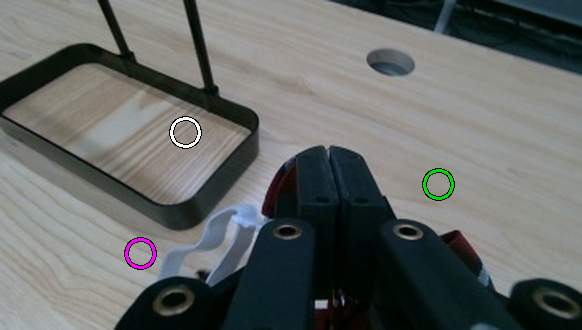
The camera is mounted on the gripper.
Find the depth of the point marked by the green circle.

257 millimetres

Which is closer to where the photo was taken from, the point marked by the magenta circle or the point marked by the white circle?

the point marked by the magenta circle

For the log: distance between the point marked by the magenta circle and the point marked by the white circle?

97 millimetres

